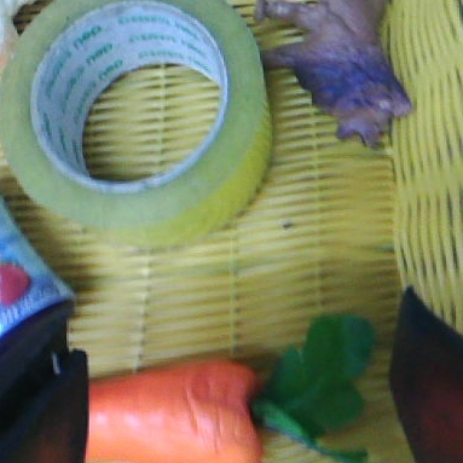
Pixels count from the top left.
For a grab at the centre of this view, which way would the grab be too far relative to the tape, right or left?
[A] left
[B] right
Answer:
B
To extend this photo's scene beyond the gripper, continuing away from the tape, should I add canvas on the left or right edge?
[A] right
[B] left
Answer:
A
